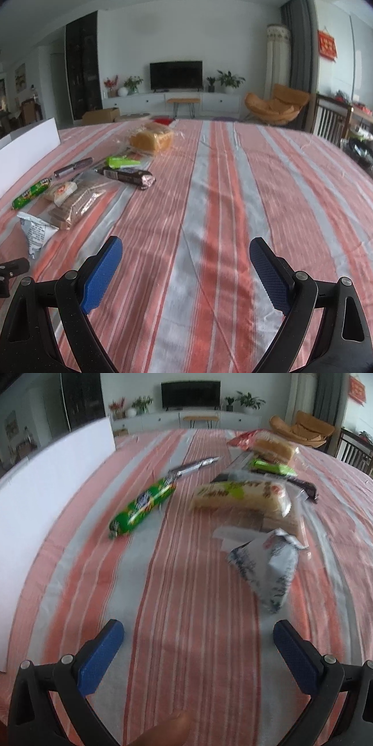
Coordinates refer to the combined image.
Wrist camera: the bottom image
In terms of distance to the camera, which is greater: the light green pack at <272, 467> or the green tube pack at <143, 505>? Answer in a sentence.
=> The light green pack is more distant.
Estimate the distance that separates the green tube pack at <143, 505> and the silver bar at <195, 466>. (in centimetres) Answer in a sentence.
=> They're about 11.8 centimetres apart.
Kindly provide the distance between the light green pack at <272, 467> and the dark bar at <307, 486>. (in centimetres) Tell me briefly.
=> About 5.8 centimetres.
